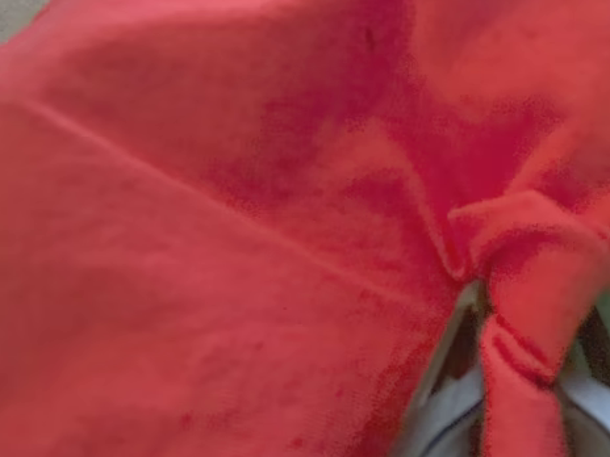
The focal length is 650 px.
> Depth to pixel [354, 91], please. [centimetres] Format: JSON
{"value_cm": 11.9}
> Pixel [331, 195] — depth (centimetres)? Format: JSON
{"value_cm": 11.6}
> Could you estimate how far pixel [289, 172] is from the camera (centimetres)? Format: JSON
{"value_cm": 12.0}
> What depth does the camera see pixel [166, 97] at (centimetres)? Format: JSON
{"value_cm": 12.6}
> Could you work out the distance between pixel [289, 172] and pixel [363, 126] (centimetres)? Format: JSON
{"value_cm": 1.5}
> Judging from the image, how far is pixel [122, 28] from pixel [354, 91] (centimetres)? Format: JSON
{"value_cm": 4.2}
